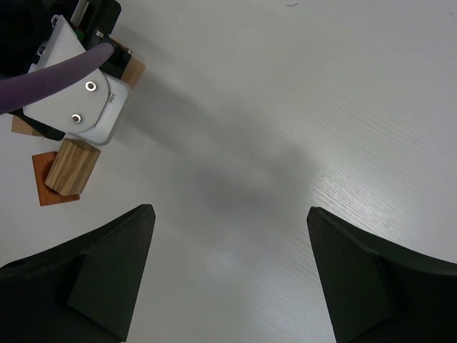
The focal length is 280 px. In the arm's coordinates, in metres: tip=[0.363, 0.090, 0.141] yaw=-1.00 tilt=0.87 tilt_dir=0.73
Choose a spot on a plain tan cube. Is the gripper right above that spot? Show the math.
Plain tan cube: pixel (73, 164)
Going straight down, the gripper lands at: (256, 195)
Gap right in the image ≈ -0.199 m
Gap up in the image ≈ 0.035 m
Image right, in the arm's axes = (cos(yaw), sin(yaw)) = (cos(-1.00), sin(-1.00)) = (0.540, -0.841)
Image up, in the arm's axes = (-sin(yaw), cos(yaw)) = (0.841, 0.540)
Move = gap right · image right + gap up · image up = -0.199 · (0.540, -0.841) + 0.035 · (0.841, 0.540) = (-0.078, 0.186) m
Target = tip + move = (0.363, 0.090) + (-0.078, 0.186) = (0.285, 0.276) m
Distance to move = √((-0.078)² + 0.186²) = 0.202 m
Lined up (within 0.02 m)? 0.202 ≥ 0.02, so no
